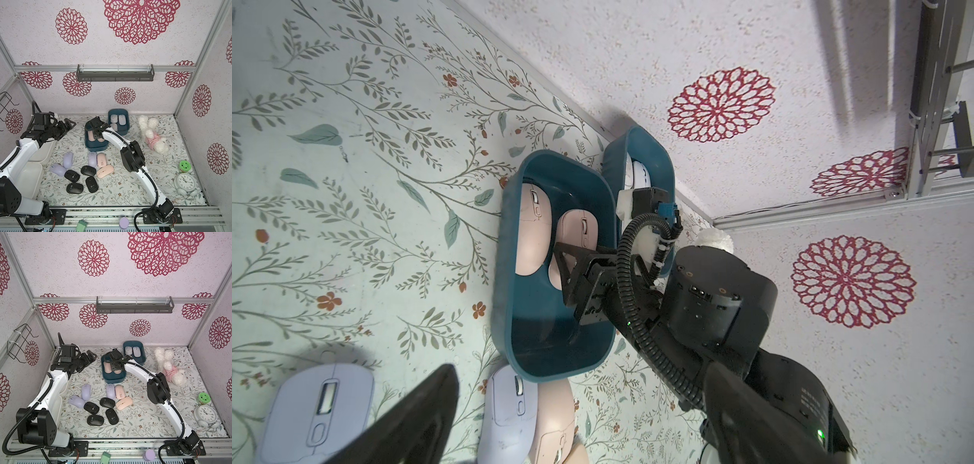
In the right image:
Along the viewing direction, how far away is the held peach mouse near (577, 229)? A rough figure will do.
Answer: 354 millimetres
Depth of the spot at pixel (296, 186) from the viewer? A rough figure will do.
Answer: 210 millimetres
How far does the camera sit from the resting peach mouse near (532, 229)? A rough figure will do.
Answer: 313 millimetres
Need depth of the spot at pixel (764, 141) from the camera. A rough figure will do.
Answer: 526 millimetres
What is the distance between the camera and the spot at pixel (532, 362)? A rough figure will do.
Answer: 303 millimetres
what is distance between the held peach mouse near (577, 229) and the resting peach mouse near (532, 229)
A rough figure will do.
Answer: 67 millimetres
Compare the depth of the spot at pixel (762, 247) and the spot at pixel (480, 366); which is closer to the camera?
Answer: the spot at pixel (480, 366)
which of the spot at pixel (746, 104) and the spot at pixel (610, 45) does the camera see from farther away
Answer: the spot at pixel (746, 104)
